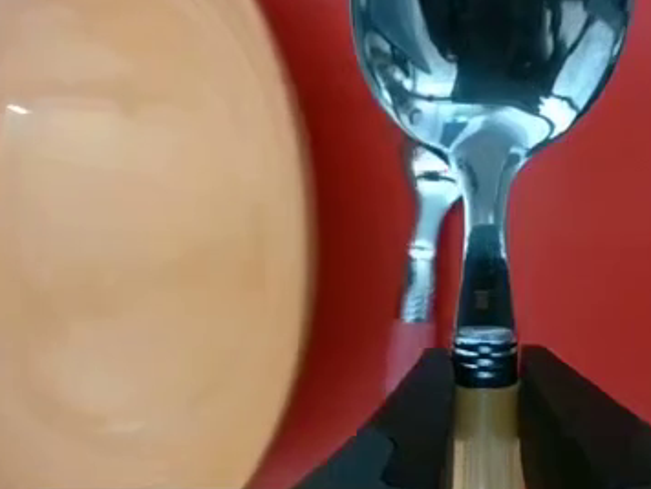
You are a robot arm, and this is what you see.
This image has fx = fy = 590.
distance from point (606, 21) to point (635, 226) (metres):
0.080
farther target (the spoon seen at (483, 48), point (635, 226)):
point (635, 226)
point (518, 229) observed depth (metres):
0.167
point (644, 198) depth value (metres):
0.147
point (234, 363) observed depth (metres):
0.218
